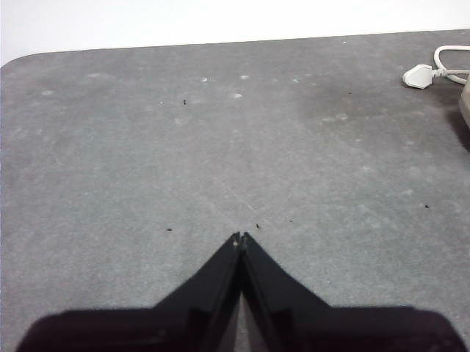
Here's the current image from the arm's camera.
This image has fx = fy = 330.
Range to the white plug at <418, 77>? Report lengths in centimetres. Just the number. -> 48.0
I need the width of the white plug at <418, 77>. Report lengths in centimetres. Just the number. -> 3.8
